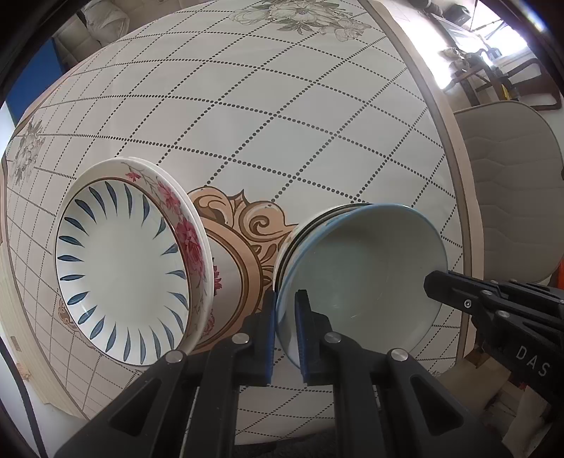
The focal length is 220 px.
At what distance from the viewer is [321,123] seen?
0.193 metres

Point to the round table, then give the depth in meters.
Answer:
(247, 116), 0.186 meters

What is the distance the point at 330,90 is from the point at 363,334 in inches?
9.62

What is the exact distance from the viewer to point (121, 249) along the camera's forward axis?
16.6 cm

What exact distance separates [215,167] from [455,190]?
295 mm

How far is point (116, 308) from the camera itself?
6.68 inches

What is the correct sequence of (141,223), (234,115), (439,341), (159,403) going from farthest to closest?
(439,341)
(234,115)
(141,223)
(159,403)

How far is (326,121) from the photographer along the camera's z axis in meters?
0.193

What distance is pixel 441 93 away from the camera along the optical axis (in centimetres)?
20.0

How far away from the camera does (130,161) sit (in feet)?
0.456

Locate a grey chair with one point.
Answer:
[511, 183]

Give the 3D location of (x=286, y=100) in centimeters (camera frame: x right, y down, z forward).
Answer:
(0.4, -14.3, 18.8)

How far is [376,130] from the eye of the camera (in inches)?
7.81

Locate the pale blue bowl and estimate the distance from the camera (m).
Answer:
(360, 278), 0.161 m

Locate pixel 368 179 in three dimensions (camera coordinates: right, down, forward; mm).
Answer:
(88, -62, 203)

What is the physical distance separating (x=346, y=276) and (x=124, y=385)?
0.343 metres

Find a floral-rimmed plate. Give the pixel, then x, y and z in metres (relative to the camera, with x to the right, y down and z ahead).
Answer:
(187, 229), at (-0.072, -0.008, 0.151)

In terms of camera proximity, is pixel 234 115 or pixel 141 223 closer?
pixel 141 223

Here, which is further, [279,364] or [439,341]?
[439,341]

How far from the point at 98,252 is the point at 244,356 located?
202mm

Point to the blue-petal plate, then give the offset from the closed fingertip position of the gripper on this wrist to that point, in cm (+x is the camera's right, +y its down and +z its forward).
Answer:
[120, 268], offset (-16.1, -0.7, 3.8)

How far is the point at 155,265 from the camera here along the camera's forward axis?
0.168 metres
